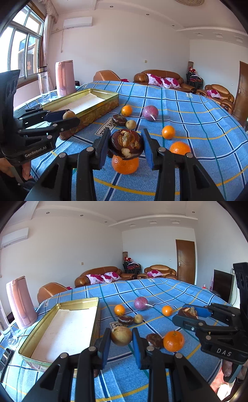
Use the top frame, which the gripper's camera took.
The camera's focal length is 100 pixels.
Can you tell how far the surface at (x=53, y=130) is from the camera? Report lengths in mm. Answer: around 98 mm
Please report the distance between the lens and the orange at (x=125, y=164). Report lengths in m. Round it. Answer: around 0.13 m
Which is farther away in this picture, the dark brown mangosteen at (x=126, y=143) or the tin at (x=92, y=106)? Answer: the tin
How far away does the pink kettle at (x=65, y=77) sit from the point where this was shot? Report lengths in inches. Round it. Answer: around 18 in
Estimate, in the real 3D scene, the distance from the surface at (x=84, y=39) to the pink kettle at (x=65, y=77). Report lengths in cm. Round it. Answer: around 226 cm
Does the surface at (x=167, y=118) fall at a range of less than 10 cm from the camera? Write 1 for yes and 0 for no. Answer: 0
